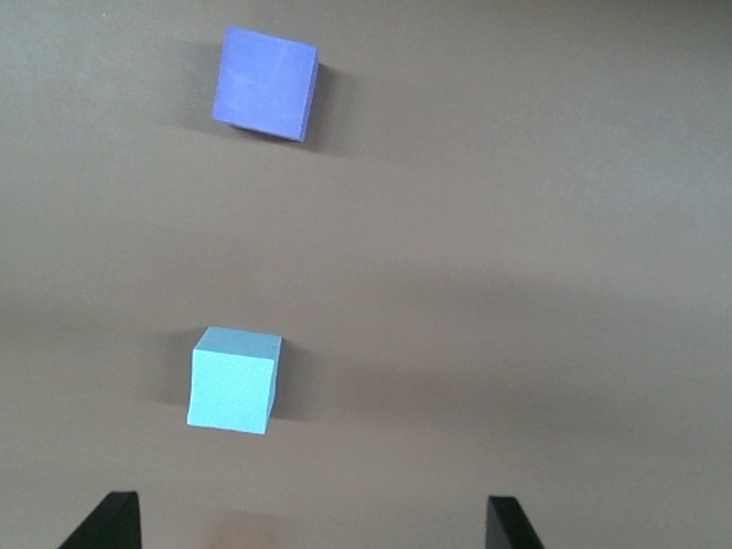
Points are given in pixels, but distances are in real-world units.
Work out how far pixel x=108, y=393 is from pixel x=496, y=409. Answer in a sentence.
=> The Euclidean distance from pixel x=108, y=393 to pixel x=496, y=409 measures 33.2 centimetres.
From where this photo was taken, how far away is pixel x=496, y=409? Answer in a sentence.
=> The z-distance from the camera to pixel x=496, y=409 is 51.3 centimetres.
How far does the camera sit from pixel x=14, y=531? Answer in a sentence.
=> Pixel x=14, y=531 is at a depth of 50.6 centimetres.
